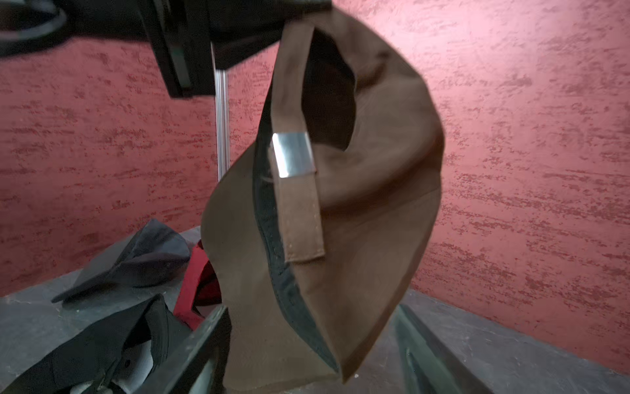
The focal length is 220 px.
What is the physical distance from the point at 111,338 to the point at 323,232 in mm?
386

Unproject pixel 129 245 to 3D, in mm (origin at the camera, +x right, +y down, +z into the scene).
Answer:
(-446, 121, 542)

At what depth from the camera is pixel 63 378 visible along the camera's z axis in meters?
0.29

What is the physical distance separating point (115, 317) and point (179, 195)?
20.56 inches

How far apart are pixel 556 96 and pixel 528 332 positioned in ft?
1.42

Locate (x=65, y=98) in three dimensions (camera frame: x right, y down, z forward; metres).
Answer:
(-0.579, -0.207, 0.519)

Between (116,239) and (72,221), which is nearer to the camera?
(72,221)

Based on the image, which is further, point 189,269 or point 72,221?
point 72,221

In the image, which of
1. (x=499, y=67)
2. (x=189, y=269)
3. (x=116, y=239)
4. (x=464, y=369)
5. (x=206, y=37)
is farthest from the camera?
(x=116, y=239)

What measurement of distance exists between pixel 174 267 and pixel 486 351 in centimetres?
66.6

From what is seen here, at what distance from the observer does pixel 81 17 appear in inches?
3.60

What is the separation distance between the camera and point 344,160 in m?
0.12

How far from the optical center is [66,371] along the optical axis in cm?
29.7

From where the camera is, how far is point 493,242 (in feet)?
1.51

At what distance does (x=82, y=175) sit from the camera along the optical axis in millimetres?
569

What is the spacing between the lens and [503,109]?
414 mm

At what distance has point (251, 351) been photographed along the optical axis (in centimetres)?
14.4
